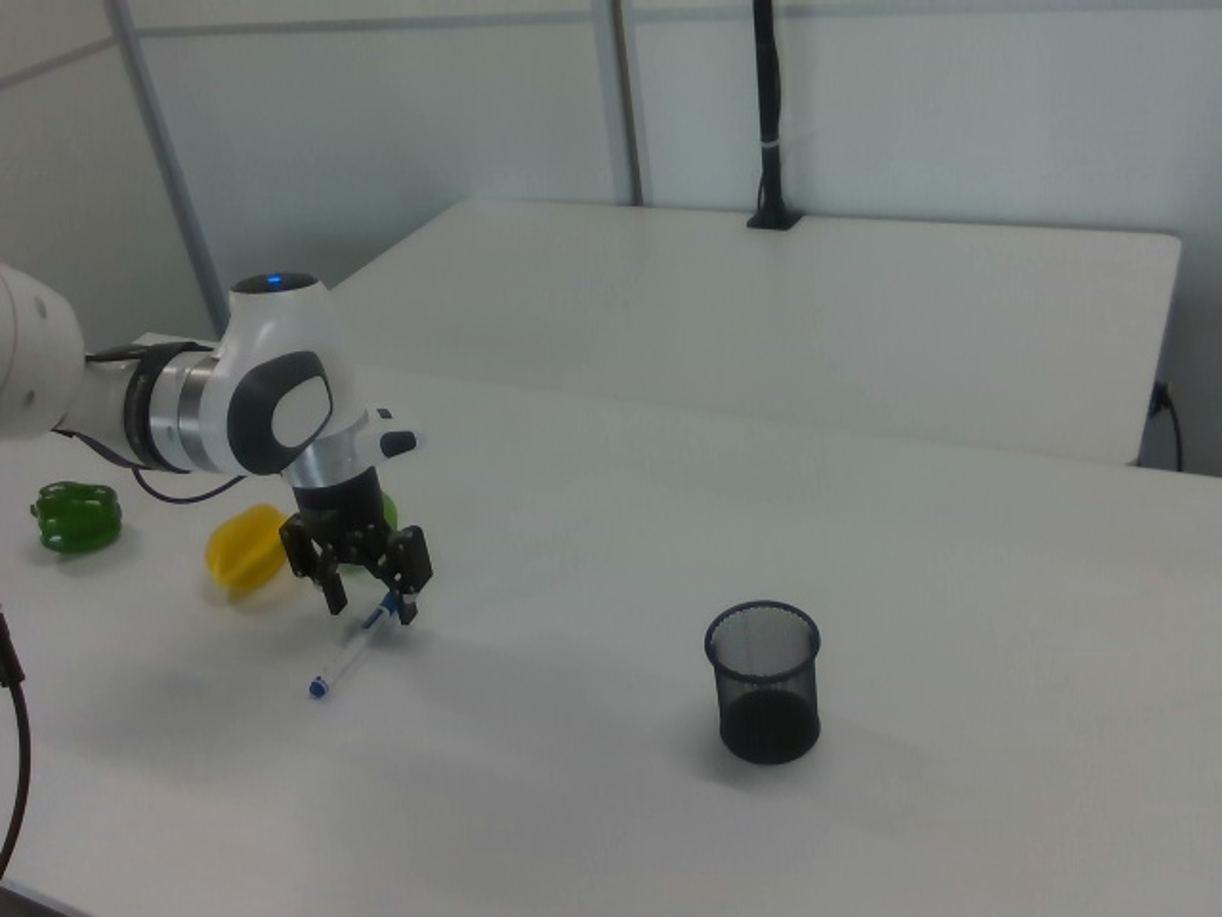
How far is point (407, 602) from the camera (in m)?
1.095
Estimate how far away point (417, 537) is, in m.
1.063
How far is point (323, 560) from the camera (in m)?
1.089
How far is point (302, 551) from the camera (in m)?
1.109
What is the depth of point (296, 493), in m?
1.028
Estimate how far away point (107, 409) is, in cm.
89.5
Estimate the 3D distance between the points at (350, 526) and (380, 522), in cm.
3.4
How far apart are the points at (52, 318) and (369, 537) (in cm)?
41.7
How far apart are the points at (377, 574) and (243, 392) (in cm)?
26.1
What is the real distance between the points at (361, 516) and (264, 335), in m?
0.204
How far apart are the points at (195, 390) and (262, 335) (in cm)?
6.8
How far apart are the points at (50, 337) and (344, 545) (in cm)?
43.0
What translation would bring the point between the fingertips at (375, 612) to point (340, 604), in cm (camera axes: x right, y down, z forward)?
-3.6, -0.6, 1.1
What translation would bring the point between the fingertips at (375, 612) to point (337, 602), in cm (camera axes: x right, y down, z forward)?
-3.8, -0.9, 0.5
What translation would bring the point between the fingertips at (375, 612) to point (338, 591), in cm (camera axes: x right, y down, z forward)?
-3.7, -2.0, 0.7
